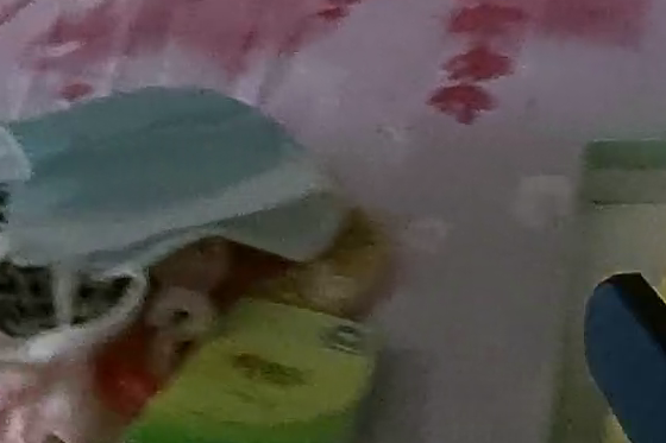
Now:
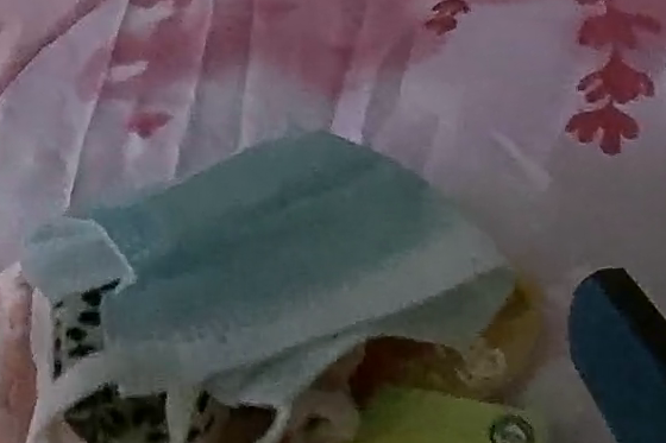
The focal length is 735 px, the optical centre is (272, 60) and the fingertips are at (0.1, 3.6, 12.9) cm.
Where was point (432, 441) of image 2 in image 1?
[278, 340]
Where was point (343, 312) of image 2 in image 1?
[197, 215]
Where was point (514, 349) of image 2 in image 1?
[361, 278]
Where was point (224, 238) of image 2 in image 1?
[109, 149]
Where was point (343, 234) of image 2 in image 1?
[208, 158]
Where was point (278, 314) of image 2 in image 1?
[146, 212]
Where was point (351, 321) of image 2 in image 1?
[201, 221]
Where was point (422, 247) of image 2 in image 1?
[271, 173]
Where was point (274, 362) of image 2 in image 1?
[138, 247]
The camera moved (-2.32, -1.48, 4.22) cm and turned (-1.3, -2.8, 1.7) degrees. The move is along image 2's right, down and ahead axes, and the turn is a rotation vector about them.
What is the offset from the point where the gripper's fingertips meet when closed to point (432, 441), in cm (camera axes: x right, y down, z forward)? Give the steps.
Match in image 1: (278, 340)
Lens distortion: too large to triangulate
Depth by eye ≈ 14.6 cm
Right of the camera ≈ 3.6 cm
Down from the camera ≈ 8.5 cm
Offset = (right, down, depth) - fingertips = (3.6, 8.5, 14.6) - (0.1, 3.6, 12.9) = (3.5, 4.9, 1.7) cm
Between the fingers? no
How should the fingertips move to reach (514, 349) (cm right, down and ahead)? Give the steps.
Match in image 1: (361, 278)
Lens distortion: too large to triangulate
Depth by eye ≈ 16.8 cm
Right of the camera ≈ 6.1 cm
Down from the camera ≈ 7.3 cm
Offset = (right, down, depth) - fingertips = (6.1, 7.3, 16.8) - (0.1, 3.6, 12.9) = (6.0, 3.7, 3.9) cm
Between the fingers? no
